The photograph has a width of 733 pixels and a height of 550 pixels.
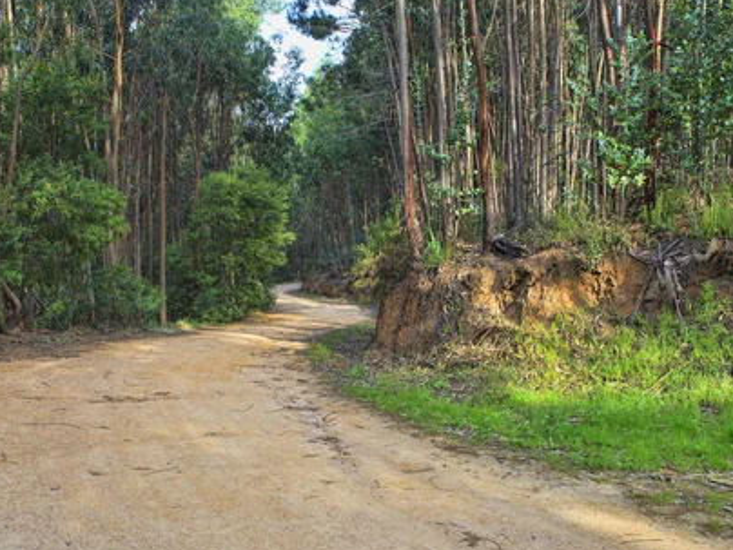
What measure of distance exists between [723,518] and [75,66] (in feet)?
62.2

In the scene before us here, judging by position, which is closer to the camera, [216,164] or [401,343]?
[401,343]

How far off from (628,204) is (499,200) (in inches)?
304

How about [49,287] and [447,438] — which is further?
[49,287]

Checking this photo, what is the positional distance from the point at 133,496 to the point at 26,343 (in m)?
10.6

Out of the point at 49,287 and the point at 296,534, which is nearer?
the point at 296,534

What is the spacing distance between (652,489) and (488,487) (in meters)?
1.16

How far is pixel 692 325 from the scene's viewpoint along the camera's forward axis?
28.3 ft

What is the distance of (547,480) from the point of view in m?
5.02

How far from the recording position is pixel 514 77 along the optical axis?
13.2 m

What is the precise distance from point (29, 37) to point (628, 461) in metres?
19.2

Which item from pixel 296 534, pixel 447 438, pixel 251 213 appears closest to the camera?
pixel 296 534

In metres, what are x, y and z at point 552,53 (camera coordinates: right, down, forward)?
(4.57, -5.43, 16.43)

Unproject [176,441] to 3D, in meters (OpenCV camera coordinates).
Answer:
(-1.76, 1.55, 6.03)

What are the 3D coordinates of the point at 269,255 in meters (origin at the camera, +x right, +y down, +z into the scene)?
(-3.81, -0.77, 25.85)

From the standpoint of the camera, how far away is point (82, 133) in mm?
18006

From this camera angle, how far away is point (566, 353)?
9.14 metres

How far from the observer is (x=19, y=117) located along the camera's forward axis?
16.1m

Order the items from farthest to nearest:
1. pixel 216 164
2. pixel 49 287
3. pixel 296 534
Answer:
pixel 216 164 → pixel 49 287 → pixel 296 534

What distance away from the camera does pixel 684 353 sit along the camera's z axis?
823 cm

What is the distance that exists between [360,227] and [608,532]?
135 feet

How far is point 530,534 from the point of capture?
3895 mm

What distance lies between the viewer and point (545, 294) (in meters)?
10.2
